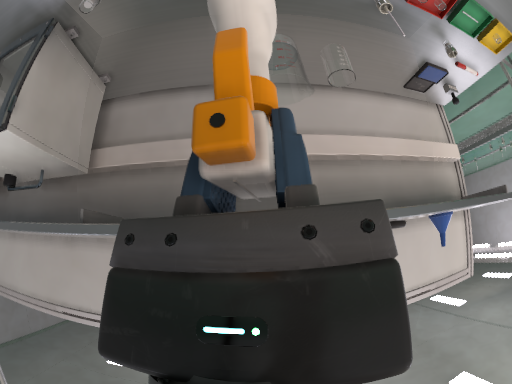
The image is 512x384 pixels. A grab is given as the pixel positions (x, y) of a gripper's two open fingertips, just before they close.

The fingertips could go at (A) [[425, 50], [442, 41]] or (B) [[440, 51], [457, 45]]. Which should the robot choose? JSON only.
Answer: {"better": "B", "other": "misses"}

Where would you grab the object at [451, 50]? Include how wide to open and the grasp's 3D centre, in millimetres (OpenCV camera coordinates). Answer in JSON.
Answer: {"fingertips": [[441, 50], [455, 42]], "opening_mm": 51, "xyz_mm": [520, -394, 366]}

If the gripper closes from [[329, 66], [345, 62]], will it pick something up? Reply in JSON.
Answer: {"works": false, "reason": "too_narrow"}

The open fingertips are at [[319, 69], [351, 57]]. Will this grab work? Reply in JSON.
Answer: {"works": true}

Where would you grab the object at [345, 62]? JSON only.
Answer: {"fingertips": [[320, 67], [353, 59]]}

